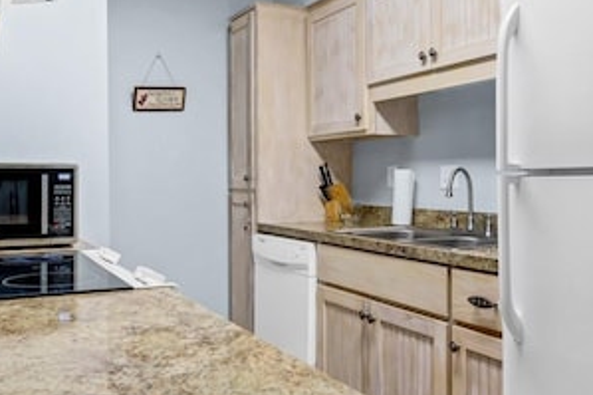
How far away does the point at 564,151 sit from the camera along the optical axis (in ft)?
4.52

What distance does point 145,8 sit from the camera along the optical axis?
3675mm

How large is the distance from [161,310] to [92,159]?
5.58ft

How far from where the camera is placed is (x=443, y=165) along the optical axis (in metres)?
2.95

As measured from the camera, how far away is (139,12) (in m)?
3.66

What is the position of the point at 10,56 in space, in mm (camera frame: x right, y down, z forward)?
(-1113, -547, 2492)

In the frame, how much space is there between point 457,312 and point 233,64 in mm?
2302

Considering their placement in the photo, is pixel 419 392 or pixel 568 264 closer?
pixel 568 264

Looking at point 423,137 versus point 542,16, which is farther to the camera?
point 423,137

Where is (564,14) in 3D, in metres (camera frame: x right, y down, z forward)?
(0.57, -0.39, 1.39)

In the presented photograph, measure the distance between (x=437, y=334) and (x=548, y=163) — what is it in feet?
2.78

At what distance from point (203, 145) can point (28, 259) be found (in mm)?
2069

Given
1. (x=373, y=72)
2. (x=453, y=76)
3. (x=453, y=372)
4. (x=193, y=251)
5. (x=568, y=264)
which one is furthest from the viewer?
(x=193, y=251)

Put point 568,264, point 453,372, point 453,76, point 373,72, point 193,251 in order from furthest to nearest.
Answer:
point 193,251 → point 373,72 → point 453,76 → point 453,372 → point 568,264

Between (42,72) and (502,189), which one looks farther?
(42,72)

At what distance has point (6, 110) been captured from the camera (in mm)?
2491

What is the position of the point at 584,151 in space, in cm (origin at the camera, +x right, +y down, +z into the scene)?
(59, -9, 134)

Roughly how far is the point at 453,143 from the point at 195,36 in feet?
5.68

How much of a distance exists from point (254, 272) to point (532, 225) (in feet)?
6.95

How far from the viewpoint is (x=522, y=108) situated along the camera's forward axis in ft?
4.86

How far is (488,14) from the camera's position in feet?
7.58

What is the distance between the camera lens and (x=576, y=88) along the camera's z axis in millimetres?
1358

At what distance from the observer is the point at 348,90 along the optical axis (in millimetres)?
3178
